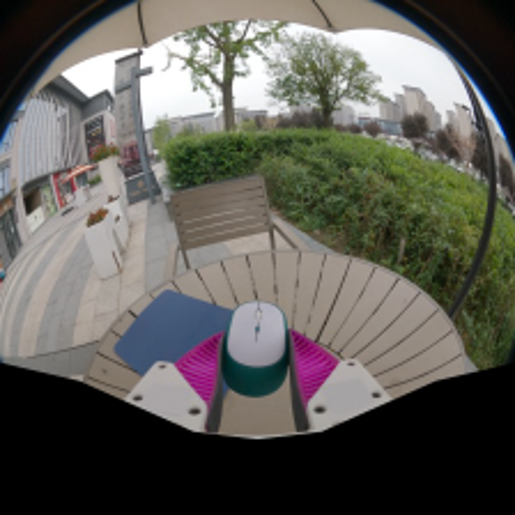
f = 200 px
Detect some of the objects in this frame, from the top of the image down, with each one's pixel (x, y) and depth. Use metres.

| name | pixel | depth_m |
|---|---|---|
| white planter | [109, 171] | 3.290 |
| white planter | [116, 208] | 2.245 |
| brown slatted chair | [208, 214] | 0.932 |
| white planter | [100, 237] | 1.553 |
| blue mouse pad | [168, 327] | 0.356 |

